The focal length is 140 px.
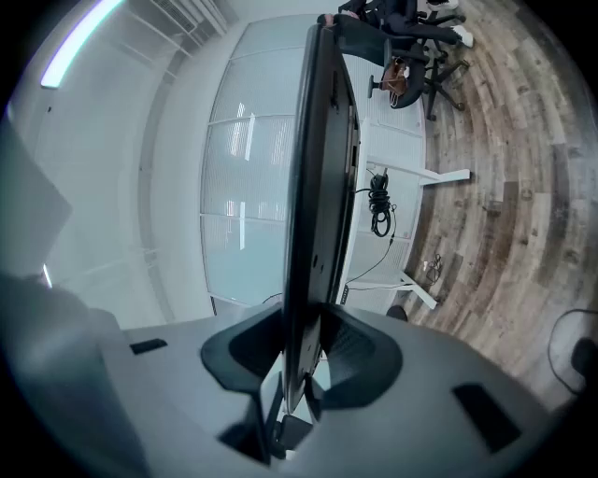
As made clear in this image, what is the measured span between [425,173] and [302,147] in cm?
113.0

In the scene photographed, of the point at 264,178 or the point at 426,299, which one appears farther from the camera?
the point at 264,178

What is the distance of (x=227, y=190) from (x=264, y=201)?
1.359 ft

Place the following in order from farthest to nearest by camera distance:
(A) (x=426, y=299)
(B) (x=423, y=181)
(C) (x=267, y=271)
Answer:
(C) (x=267, y=271) → (B) (x=423, y=181) → (A) (x=426, y=299)

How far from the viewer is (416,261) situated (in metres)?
1.020

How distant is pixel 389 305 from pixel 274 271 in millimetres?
1292

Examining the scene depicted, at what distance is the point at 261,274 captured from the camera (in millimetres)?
1430

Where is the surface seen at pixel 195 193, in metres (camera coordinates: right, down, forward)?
(-1.143, -0.450, 1.279)

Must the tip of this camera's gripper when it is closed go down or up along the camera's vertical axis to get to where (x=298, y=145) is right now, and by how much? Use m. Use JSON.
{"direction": "up", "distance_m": 0.097}

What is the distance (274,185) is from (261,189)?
130 mm

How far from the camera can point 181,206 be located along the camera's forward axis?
1.329 metres

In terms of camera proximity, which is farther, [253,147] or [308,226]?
[253,147]

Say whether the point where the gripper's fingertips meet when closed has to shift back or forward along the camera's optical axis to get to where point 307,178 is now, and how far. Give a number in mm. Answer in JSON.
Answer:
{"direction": "back", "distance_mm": 42}

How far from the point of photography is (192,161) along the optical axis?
1.202 meters

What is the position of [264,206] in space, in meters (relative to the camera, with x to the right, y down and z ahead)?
(-0.343, -0.266, 1.270)

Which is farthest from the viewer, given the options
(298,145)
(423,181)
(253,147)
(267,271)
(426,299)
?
(267,271)

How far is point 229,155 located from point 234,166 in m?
0.138

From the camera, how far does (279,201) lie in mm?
1244

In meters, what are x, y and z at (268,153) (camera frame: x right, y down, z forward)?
(-0.298, -0.736, 1.146)

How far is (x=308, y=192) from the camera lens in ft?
0.215

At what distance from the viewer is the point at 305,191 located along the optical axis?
65 millimetres

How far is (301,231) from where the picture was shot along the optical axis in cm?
6.8

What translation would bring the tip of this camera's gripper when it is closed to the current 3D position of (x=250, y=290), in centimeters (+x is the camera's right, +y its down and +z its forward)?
(-57.2, 57.9, 138.6)

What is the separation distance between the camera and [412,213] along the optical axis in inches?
42.33

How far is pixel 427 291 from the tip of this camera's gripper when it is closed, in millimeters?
1256

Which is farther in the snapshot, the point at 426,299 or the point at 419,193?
the point at 419,193

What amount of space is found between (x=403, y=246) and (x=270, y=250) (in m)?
1.271
